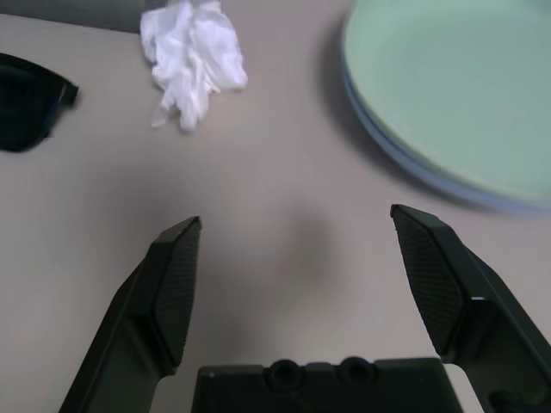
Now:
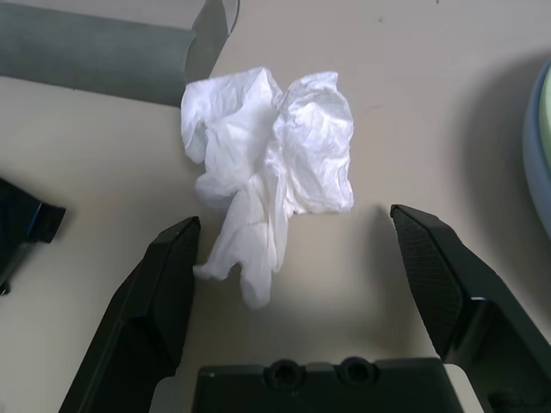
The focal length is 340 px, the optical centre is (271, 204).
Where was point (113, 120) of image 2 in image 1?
[101, 43]
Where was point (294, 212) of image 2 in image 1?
[212, 90]
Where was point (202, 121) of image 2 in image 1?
[153, 36]
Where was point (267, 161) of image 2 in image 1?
[190, 55]
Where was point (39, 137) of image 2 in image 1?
[55, 54]
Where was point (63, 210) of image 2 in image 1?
[77, 87]
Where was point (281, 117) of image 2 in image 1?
[192, 27]
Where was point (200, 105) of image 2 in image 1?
[151, 26]
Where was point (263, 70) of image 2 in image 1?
[186, 3]
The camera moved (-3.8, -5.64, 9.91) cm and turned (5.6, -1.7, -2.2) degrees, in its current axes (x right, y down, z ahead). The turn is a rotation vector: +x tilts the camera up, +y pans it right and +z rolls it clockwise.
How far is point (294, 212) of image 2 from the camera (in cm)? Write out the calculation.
Same point in image 1: (212, 90)
Lens distortion: small
With the camera's turn undone = (212, 90) rotated by (-5.6, 1.7, 2.2) degrees = (227, 124)
Parallax in y = 124 − 212 = -88 px
Pixels from centre = 124 − 204 = -80 px
Depth = (focal length × move down − pixels from centre × move ahead) / parallax = (340 × (-5.64) − (-80) × 9.91) / (-88) = (-1917.6 − (-792.8)) / (-88) = -1124.8 / (-88) = 12.8 cm
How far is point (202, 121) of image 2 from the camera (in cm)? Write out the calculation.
Same point in image 1: (153, 36)
Lens distortion: small
With the camera's turn undone = (153, 36) rotated by (-5.6, 1.7, 2.2) degrees = (174, 73)
Parallax in y = 73 − 121 = -48 px
Pixels from centre = 73 − 204 = -131 px
Depth = (focal length × move down − pixels from centre × move ahead) / parallax = (340 × (-5.64) − (-131) × 9.91) / (-48) = (-1917.6 − (-1298.21)) / (-48) = -619.39 / (-48) = 12.9 cm
